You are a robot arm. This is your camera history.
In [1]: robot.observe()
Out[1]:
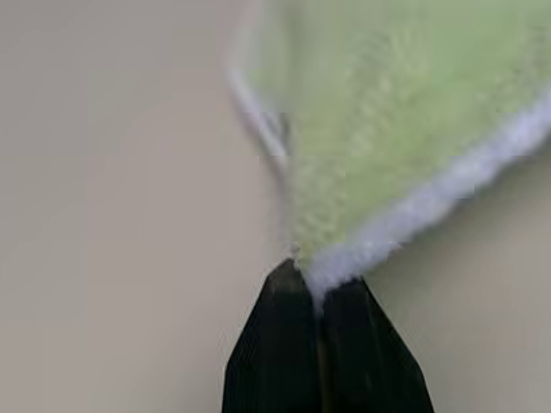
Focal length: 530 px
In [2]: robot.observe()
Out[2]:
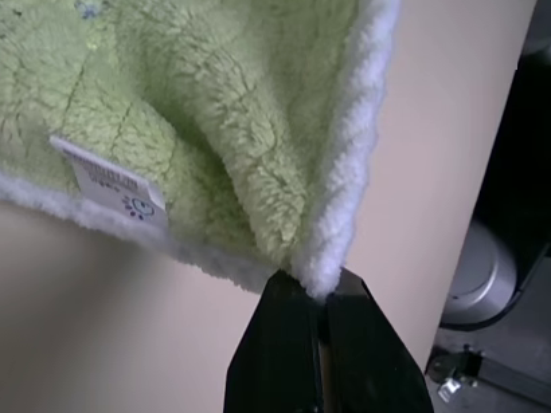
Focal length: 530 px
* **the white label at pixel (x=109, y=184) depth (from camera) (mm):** 159
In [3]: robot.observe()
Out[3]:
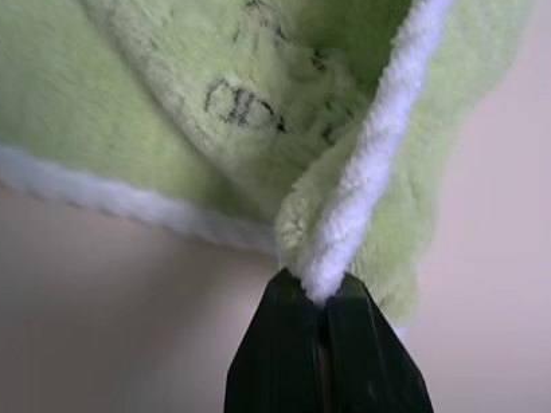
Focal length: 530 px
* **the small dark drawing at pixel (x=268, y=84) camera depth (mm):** 154
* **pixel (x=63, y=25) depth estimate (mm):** 143
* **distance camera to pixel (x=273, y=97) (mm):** 155
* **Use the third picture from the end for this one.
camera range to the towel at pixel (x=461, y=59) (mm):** 171
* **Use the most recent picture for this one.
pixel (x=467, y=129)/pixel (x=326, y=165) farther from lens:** pixel (x=467, y=129)
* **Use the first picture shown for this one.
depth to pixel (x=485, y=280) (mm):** 187
